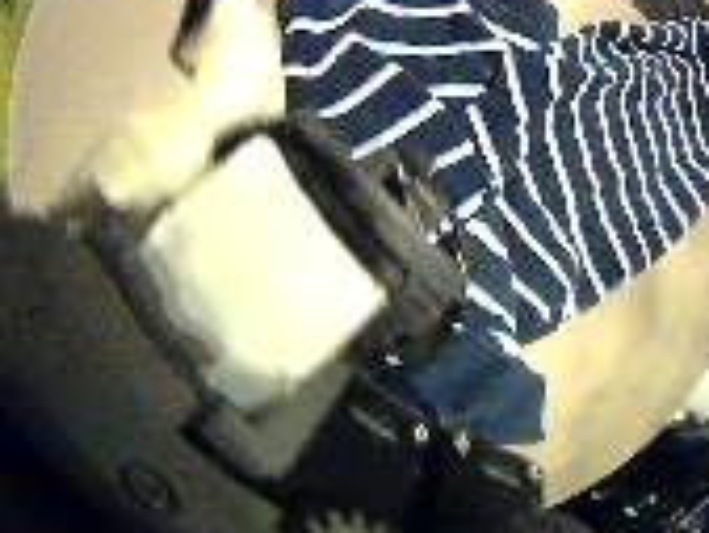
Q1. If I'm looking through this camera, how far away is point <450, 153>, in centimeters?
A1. 15.3 centimeters

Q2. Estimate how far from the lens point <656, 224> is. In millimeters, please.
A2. 210 millimeters

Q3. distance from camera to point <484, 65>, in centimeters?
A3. 15.6 centimeters

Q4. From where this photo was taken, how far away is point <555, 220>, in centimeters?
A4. 20.4 centimeters

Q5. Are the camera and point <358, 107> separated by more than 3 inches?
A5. yes

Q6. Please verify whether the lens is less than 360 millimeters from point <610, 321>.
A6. yes

